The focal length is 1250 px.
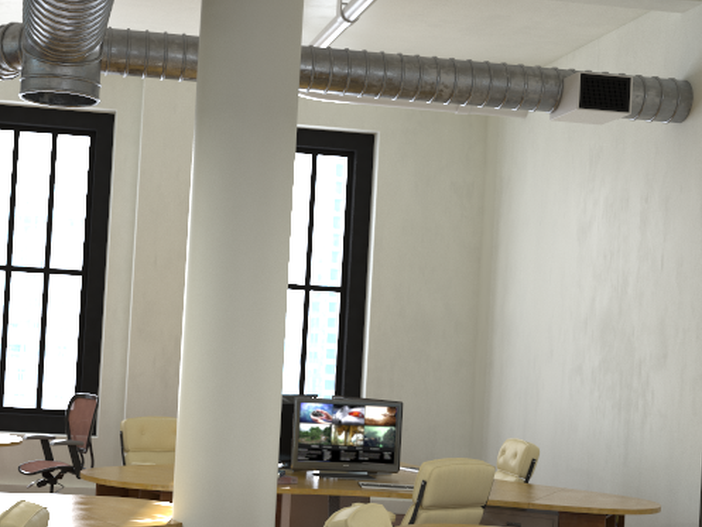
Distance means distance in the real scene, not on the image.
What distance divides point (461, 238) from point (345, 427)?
487 cm

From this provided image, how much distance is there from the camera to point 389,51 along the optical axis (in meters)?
11.8

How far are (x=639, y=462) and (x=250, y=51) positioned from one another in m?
5.25

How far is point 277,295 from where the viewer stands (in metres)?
6.18

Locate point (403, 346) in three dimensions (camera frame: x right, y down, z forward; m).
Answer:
(0.52, 0.87, 13.19)

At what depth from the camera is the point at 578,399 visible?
1096 cm

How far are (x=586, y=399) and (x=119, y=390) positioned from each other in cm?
457

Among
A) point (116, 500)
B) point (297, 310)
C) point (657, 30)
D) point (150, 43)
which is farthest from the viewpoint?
point (297, 310)

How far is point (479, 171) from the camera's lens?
13.5m

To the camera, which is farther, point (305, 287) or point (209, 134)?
point (305, 287)

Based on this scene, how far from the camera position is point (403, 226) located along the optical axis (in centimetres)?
1327

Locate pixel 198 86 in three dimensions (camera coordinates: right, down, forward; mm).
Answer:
(-771, -885, 6289)

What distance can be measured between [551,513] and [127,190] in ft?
19.5

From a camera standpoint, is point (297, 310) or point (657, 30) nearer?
point (657, 30)

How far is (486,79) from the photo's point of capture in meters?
9.15

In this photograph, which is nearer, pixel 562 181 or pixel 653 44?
pixel 653 44

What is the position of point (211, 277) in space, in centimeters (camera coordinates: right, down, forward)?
(-69, 7, 609)

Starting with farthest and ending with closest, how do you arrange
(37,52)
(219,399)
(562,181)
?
(562,181)
(37,52)
(219,399)

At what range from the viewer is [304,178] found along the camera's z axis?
21.5 metres

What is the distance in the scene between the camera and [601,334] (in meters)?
10.7

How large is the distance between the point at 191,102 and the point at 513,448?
4860 mm

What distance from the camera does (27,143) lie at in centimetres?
1899

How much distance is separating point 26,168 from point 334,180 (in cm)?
543
